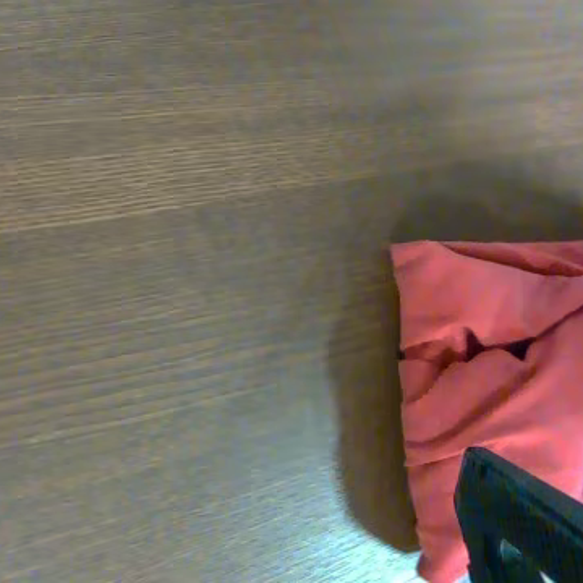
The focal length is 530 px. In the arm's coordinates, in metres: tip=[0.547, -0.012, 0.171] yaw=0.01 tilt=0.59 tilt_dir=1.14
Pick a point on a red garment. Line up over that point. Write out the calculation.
Red garment: at (569, 337)
Where the gripper would land: (126, 382)
Error right in the image: about 0.219 m
Error up in the image: about 0.025 m
Image right, in the arm's axes = (cos(yaw), sin(yaw)) = (cos(0.01), sin(0.01)) = (1.000, 0.010)
Image up, in the arm's axes = (-sin(yaw), cos(yaw)) = (-0.010, 1.000)
Move = error right * image right + error up * image up = 0.219 * (1.000, 0.010) + 0.025 * (-0.010, 1.000) = (0.219, 0.027) m
New position = tip + move = (0.547, -0.012) + (0.219, 0.027) = (0.766, 0.015) m
Length of the move = sqrt(0.219^2 + 0.027^2) = 0.221 m
Lined up already (within 0.02 m)? 0.221 >= 0.02, so no
